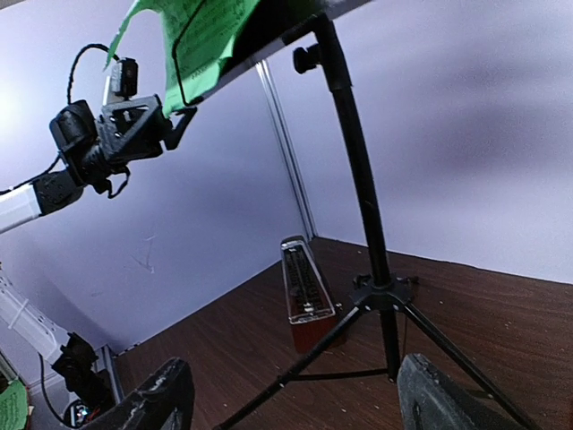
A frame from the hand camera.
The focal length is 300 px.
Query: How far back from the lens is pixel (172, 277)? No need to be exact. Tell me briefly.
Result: Around 0.77 metres.
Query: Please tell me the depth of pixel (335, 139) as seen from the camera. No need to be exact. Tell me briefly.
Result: Approximately 0.78 metres.
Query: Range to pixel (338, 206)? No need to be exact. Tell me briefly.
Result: Looks like 0.87 metres.
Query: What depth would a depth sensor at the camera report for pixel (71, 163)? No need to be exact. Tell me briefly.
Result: 0.36 metres, roughly.
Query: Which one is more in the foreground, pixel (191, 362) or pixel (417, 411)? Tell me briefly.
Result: Pixel (417, 411), by the look of it.
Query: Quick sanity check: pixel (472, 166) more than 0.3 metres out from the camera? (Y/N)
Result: Y
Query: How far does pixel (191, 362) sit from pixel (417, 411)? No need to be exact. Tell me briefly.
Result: I'd say 0.59 metres.
